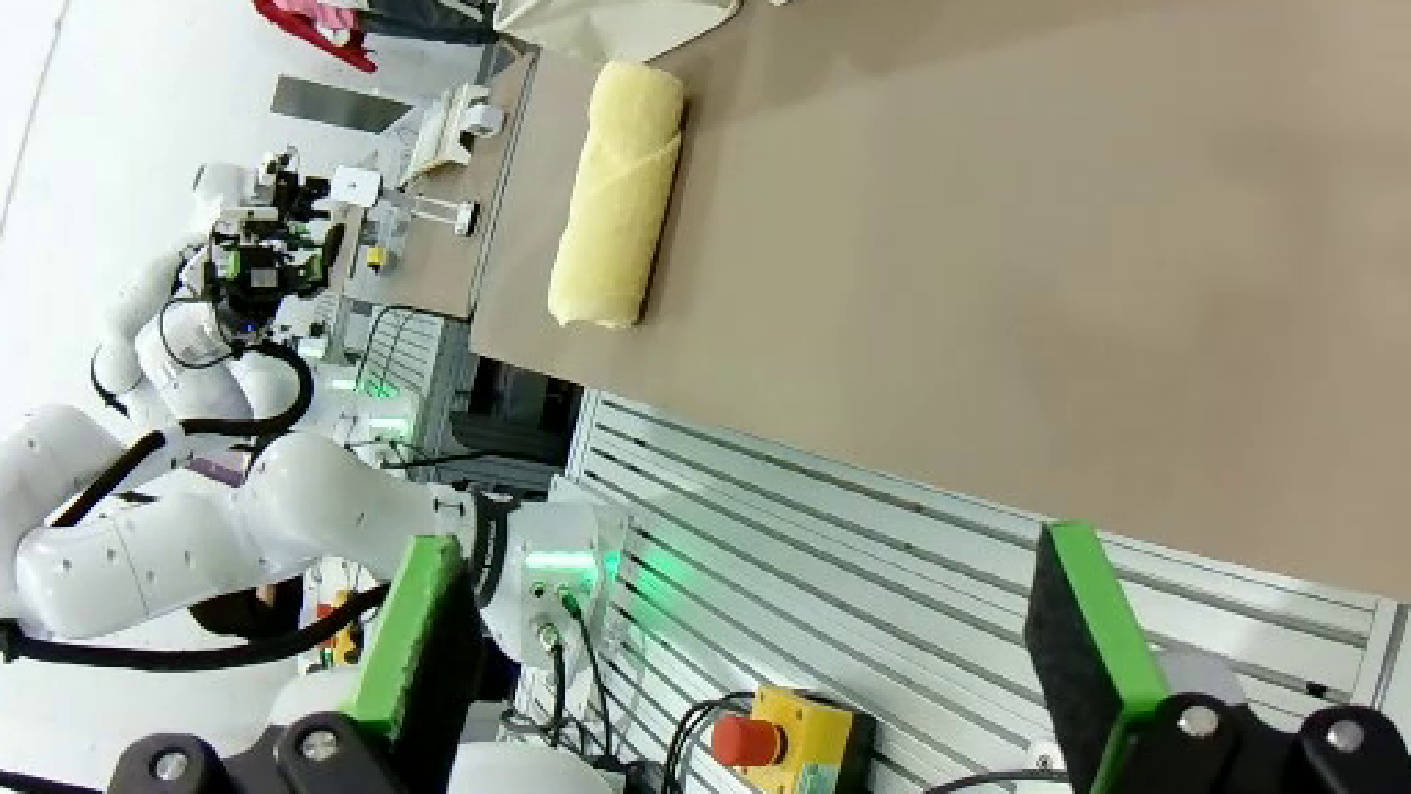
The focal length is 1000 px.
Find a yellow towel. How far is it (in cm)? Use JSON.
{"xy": [621, 197], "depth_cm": 78.5}
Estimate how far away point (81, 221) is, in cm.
382.9
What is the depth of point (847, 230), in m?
0.593
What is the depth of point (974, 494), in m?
0.455
